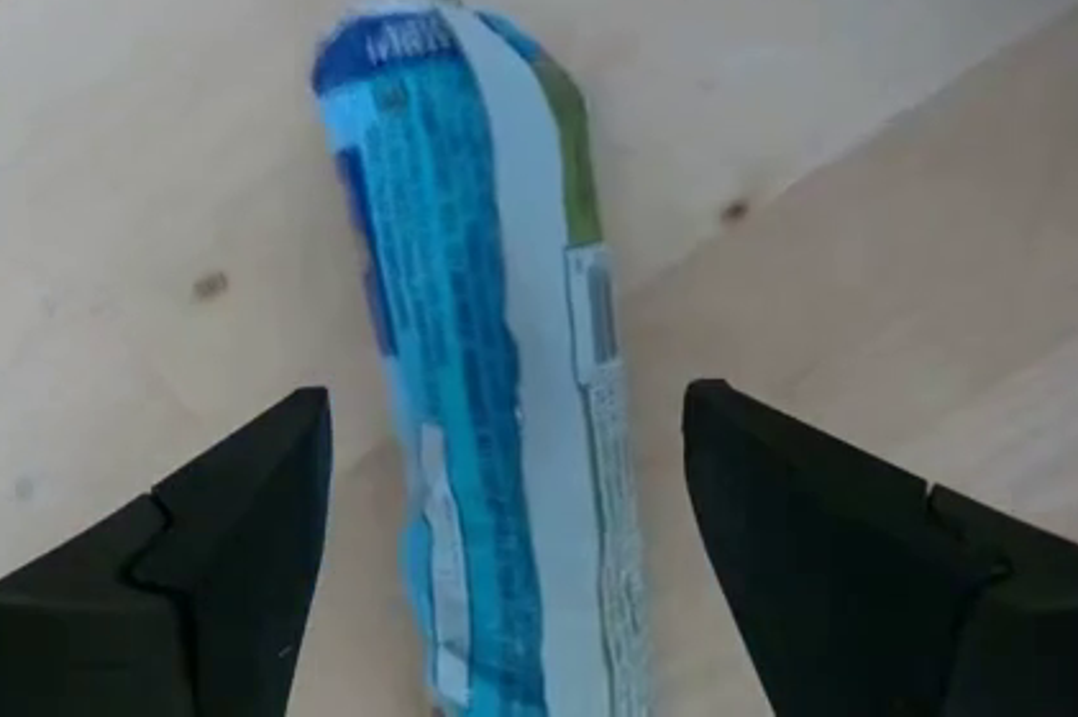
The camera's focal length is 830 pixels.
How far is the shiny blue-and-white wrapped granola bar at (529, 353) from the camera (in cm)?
11.7
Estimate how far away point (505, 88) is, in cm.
10.8
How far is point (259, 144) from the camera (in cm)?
13.2
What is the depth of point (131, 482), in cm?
14.0
